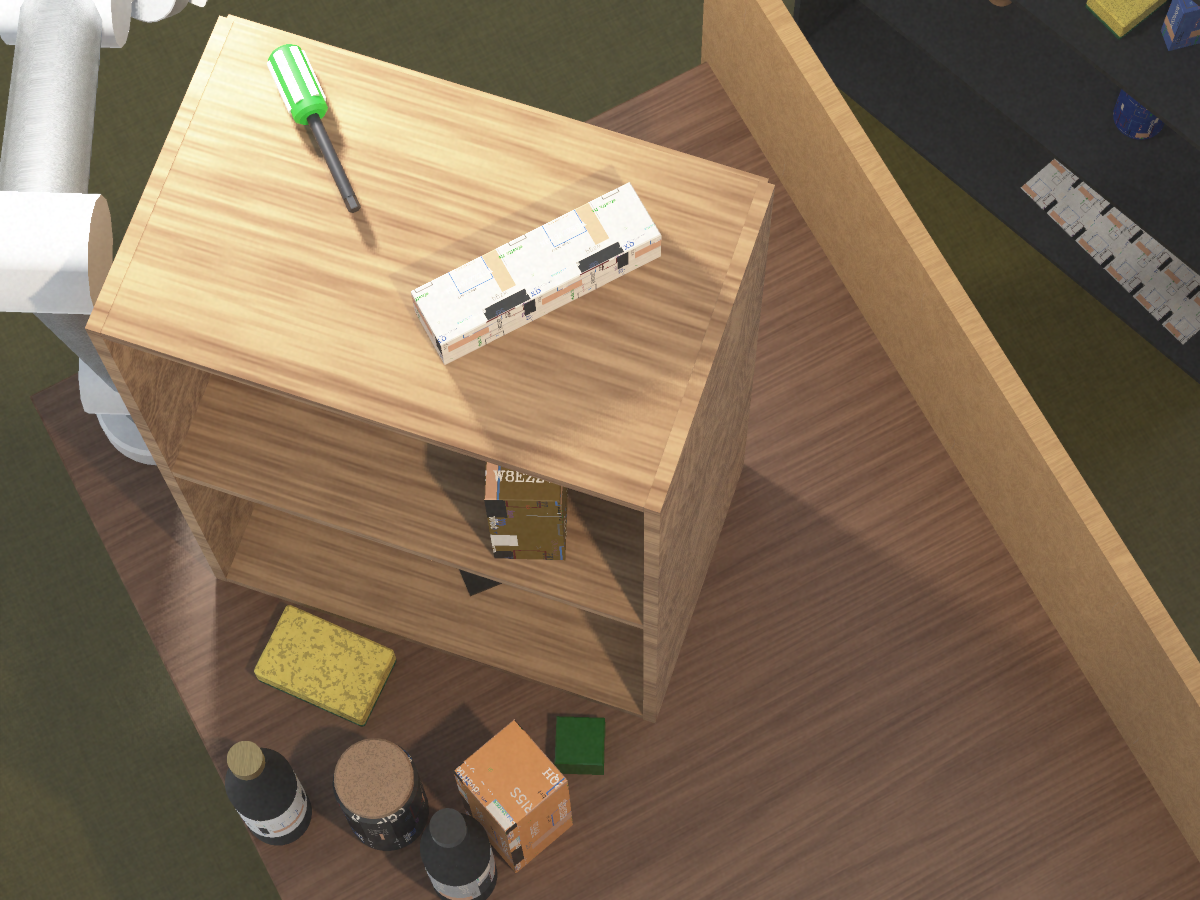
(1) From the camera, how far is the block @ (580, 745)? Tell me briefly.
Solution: 2.47 m or so.
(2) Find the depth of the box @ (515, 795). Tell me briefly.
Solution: Estimated at 2.30 m.
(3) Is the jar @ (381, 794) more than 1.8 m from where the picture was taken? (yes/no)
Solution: Yes
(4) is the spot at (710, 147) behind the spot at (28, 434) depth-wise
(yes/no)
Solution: No
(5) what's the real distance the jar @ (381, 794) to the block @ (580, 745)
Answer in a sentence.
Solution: My estimate is 0.21 m.
